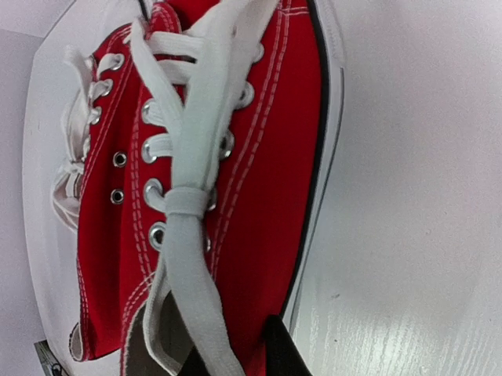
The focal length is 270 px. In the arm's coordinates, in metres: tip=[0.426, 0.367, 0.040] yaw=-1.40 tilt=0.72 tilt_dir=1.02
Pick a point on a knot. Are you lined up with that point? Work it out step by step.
Knot: pixel (183, 200)
Spot straight below the gripper: (251, 323)
Offset right in the image ~ -0.011 m
Offset up in the image ~ 0.048 m
Image right, in the arm's axes = (cos(yaw), sin(yaw)) = (cos(-1.40), sin(-1.40)) = (0.170, -0.985)
Image up, in the arm's axes = (-sin(yaw), cos(yaw)) = (0.985, 0.170)
Move = offset right * image right + offset up * image up = -0.011 * (0.170, -0.985) + 0.048 * (0.985, 0.170) = (0.045, 0.019) m
Goal = tip + move = (0.426, 0.367) + (0.045, 0.019) = (0.471, 0.386) m
Distance to move = sqrt(0.045**2 + 0.019**2) = 0.049 m
Lined up (within 0.02 m)? 0.049 >= 0.02, so no
